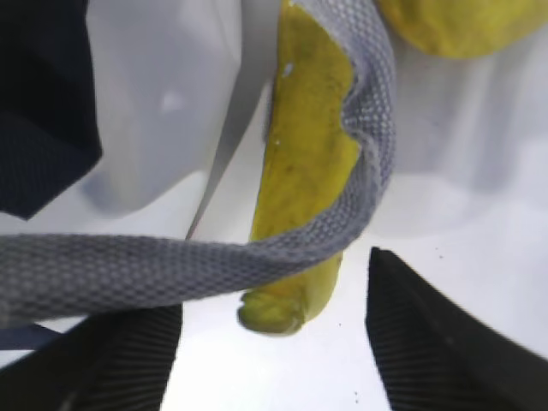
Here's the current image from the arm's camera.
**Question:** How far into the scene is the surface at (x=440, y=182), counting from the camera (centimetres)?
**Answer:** 18.0cm

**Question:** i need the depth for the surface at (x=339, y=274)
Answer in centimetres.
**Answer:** 19.2cm

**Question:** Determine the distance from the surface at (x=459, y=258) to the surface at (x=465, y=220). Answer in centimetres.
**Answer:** 1.6cm

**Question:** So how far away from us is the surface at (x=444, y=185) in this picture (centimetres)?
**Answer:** 17.9cm

